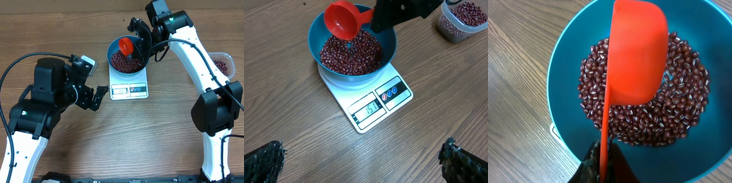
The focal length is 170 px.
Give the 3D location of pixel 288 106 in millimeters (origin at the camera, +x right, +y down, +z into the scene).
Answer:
(-166, 33, 351)

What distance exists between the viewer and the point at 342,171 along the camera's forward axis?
31.8 centimetres

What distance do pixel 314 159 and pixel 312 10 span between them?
1.260 ft

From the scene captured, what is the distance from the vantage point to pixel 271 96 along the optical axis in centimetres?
35.6

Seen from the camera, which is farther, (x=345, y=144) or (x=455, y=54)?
(x=455, y=54)

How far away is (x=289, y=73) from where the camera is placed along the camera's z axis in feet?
1.247

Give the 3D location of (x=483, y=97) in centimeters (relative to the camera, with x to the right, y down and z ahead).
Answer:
(29.1, 1.5, 41.2)

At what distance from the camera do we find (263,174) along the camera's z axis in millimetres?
80

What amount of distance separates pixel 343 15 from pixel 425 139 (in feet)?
0.964

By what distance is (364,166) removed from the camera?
0.325 metres

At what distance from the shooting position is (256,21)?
0.424m

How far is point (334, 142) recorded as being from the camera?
0.335 meters

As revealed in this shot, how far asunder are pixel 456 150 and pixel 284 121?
33.4 cm

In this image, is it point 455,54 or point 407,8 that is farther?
point 455,54

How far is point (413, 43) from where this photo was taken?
449mm

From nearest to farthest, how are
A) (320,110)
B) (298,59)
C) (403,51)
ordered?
(320,110), (298,59), (403,51)

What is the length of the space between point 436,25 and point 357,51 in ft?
0.904

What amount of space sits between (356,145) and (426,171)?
15.1 cm

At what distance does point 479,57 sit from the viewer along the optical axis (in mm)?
457

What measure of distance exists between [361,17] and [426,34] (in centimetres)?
27.6

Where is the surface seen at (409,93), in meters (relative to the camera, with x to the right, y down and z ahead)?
(0.099, 0.004, 0.377)

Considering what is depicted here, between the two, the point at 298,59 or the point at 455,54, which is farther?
the point at 455,54

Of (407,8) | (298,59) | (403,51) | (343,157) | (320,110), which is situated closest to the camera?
(407,8)
